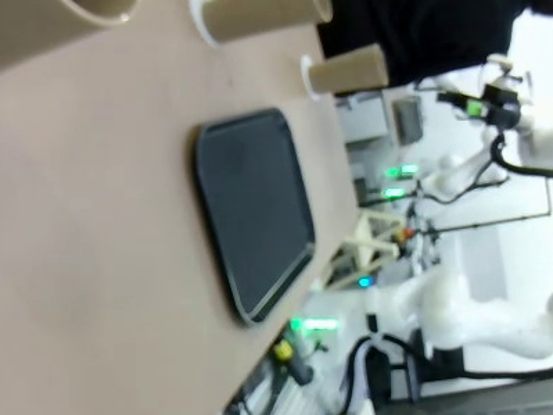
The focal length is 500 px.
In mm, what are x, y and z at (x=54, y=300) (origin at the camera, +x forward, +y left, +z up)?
(355, 169, -68)

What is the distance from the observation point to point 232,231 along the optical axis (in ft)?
2.083

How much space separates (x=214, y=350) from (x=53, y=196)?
269mm

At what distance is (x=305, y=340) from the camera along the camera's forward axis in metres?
1.111

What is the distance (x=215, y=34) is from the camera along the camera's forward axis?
0.662 meters

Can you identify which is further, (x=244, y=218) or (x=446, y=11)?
(x=446, y=11)

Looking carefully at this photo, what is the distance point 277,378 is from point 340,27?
0.988m

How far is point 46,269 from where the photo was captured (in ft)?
1.155

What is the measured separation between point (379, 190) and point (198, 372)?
7.642ft

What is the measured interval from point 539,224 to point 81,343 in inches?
116.74

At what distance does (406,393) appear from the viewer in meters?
3.174

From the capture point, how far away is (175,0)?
0.590 m

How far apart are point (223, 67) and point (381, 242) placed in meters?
1.621

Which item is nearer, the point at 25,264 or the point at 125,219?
the point at 25,264

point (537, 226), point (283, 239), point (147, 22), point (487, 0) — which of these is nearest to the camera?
point (147, 22)

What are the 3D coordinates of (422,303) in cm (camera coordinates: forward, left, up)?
(109.9, -33.1, -21.2)

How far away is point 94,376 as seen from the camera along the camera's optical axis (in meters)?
0.376

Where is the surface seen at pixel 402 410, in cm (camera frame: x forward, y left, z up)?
(346.7, -94.9, -148.7)

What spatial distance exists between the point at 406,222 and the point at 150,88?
2.324m

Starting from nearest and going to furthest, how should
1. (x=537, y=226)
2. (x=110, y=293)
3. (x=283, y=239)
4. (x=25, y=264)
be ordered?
(x=25, y=264), (x=110, y=293), (x=283, y=239), (x=537, y=226)

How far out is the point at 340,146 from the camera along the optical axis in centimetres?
122.3

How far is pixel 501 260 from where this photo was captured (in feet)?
8.887

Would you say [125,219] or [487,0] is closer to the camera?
[125,219]
